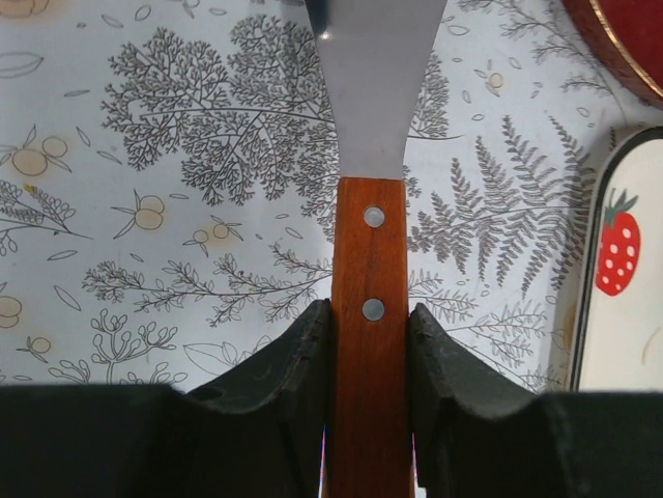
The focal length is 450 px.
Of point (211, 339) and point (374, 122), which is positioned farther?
point (211, 339)

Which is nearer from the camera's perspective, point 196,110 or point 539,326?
point 196,110

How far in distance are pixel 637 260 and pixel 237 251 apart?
0.238 m

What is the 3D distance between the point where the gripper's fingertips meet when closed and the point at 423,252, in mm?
92

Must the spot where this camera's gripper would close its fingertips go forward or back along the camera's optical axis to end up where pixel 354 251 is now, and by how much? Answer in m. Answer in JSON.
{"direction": "back", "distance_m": 0.022}

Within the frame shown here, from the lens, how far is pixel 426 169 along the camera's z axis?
0.225 m

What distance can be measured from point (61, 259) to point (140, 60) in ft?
0.293

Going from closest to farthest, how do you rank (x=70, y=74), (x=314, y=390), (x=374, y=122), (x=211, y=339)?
1. (x=314, y=390)
2. (x=374, y=122)
3. (x=70, y=74)
4. (x=211, y=339)

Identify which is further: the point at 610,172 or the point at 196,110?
the point at 610,172

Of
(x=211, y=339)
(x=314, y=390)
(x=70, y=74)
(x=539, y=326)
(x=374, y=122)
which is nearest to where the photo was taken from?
(x=314, y=390)

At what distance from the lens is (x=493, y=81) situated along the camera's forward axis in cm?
22.4

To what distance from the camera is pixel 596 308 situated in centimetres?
25.7

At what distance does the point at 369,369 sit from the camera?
0.120 meters

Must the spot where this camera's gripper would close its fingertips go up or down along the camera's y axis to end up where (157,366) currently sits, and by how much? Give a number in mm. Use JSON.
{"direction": "down", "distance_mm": 34}

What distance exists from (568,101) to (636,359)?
0.566 ft

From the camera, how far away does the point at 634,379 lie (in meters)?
0.273

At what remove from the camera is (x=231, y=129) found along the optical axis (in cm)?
20.3

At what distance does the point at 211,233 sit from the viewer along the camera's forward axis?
20.8 centimetres

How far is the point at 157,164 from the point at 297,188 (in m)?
0.061

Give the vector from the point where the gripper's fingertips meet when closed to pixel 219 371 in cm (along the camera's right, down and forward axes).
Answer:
(-6.6, 3.9, 7.0)

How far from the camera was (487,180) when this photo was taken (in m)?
0.232

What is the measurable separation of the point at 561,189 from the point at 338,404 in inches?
7.70

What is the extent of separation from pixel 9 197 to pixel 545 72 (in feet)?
0.845

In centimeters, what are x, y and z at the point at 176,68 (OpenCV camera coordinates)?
(-6.5, -7.6, 19.5)

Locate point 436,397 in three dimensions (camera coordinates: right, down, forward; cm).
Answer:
(1.7, 2.4, 7.1)

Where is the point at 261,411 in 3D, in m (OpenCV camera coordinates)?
(-0.008, 0.019, 0.054)

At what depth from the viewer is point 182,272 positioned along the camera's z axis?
0.684 ft
